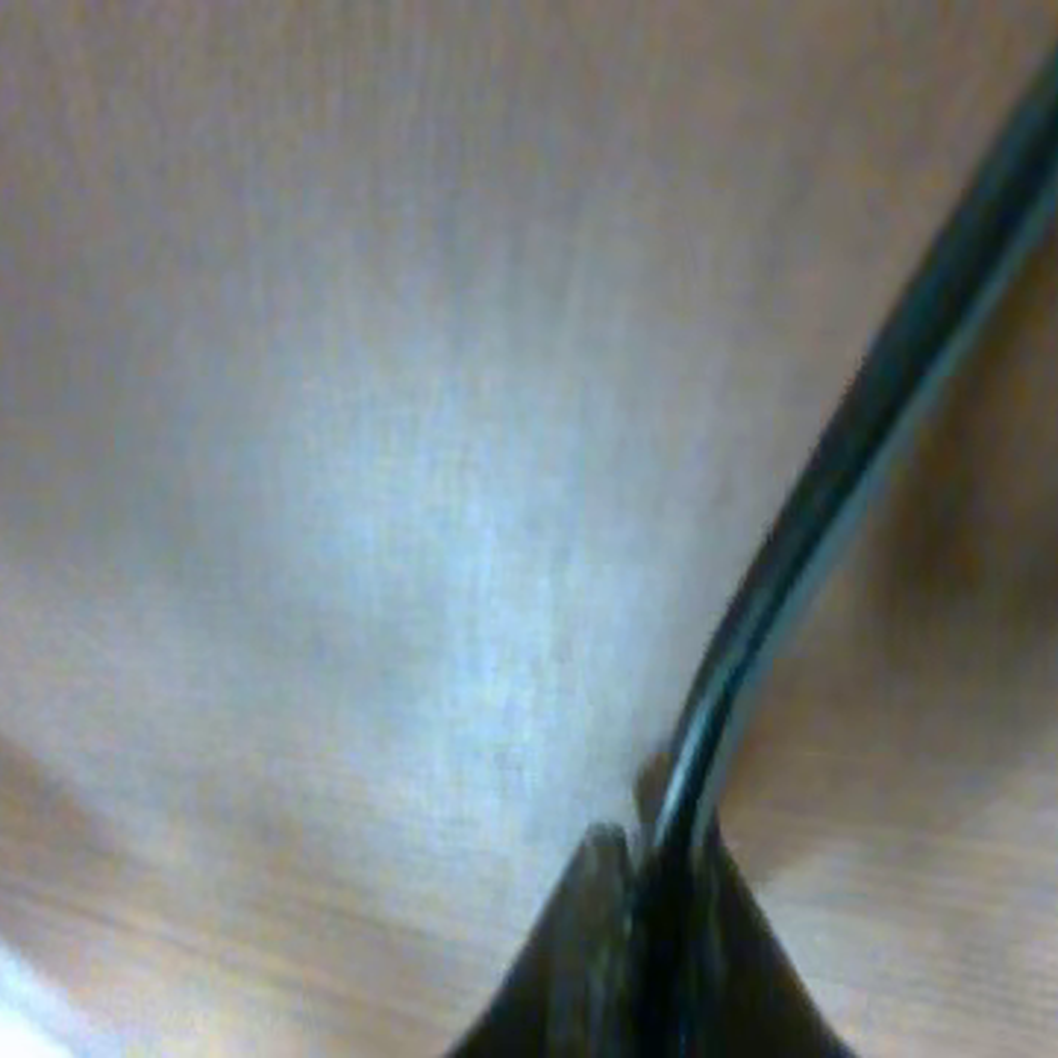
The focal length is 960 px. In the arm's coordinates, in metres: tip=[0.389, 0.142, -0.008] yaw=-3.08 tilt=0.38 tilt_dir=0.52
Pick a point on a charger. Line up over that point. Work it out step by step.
Charger: pixel (915, 386)
Going straight down, the gripper lands at: (683, 841)
Offset right in the picture ≈ 0.015 m
Offset up in the picture ≈ 0.055 m
Picture right, in the arm's axes = (cos(yaw), sin(yaw)) = (cos(-3.08), sin(-3.08)) = (-0.998, -0.062)
Picture up, in the arm's axes = (-sin(yaw), cos(yaw)) = (0.062, -0.998)
Move = offset right * picture right + offset up * picture up = 0.015 * (-0.998, -0.062) + 0.055 * (0.062, -0.998) = (-0.012, -0.056) m
Goal = tip + move = (0.389, 0.142) + (-0.012, -0.056) = (0.377, 0.086) m
Distance to move = sqrt((-0.012)^2 + (-0.056)^2) = 0.057 m
Lined up already (within 0.02 m)? 0.057 >= 0.02, so no
